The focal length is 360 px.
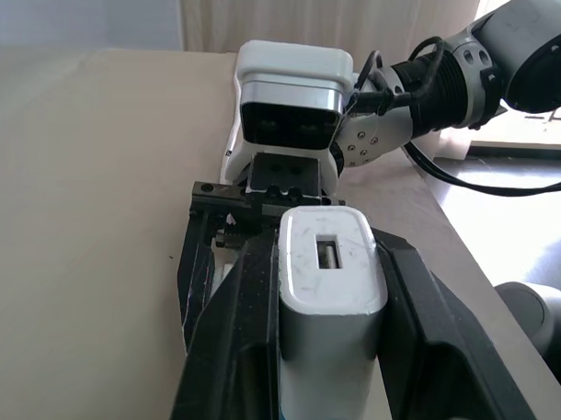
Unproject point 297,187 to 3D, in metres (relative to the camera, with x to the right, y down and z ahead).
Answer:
(0.008, -0.011, 0.173)

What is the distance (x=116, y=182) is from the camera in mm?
278

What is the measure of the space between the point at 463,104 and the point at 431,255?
0.111 m

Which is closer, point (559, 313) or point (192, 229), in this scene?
point (192, 229)

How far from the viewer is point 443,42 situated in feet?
0.852

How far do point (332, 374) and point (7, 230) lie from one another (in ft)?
0.777

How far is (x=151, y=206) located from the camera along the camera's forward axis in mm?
258

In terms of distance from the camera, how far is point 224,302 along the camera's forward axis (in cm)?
6.9

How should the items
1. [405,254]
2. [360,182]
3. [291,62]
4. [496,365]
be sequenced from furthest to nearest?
[360,182]
[291,62]
[405,254]
[496,365]

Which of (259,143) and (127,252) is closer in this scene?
(259,143)

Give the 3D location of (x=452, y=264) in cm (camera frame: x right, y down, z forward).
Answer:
(11.1, 3.5, 23.1)

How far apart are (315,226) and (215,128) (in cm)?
30.3

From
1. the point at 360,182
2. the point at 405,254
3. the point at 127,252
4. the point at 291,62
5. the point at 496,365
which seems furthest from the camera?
the point at 360,182

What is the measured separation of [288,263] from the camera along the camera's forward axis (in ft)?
0.259

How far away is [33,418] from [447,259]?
23.2cm

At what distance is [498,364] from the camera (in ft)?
0.196

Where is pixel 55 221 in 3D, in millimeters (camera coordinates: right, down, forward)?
(-147, 8, 237)

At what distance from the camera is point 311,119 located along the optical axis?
147 millimetres

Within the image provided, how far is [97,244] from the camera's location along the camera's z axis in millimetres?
223

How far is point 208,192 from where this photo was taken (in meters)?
0.181

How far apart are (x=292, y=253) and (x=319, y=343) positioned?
0.020m

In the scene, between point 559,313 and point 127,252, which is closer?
point 127,252

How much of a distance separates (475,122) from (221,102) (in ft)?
0.911
